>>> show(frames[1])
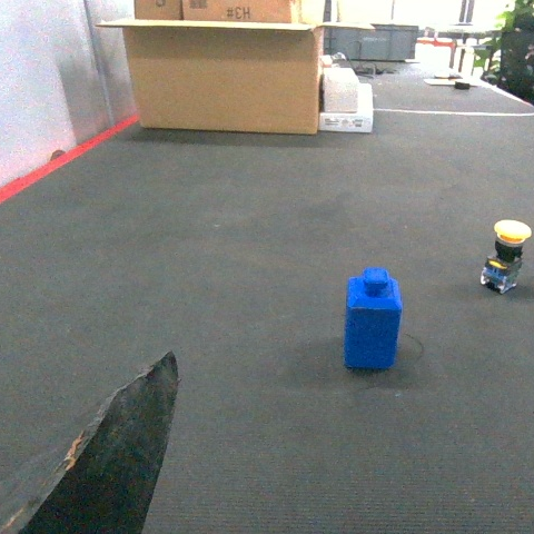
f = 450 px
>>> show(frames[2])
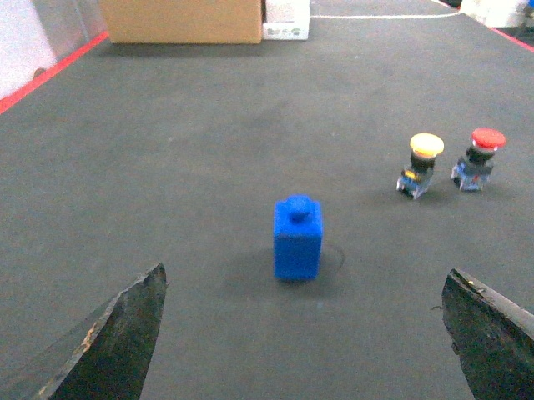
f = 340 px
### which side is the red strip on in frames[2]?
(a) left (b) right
a

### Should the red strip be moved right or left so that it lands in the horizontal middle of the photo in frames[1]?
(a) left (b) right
b

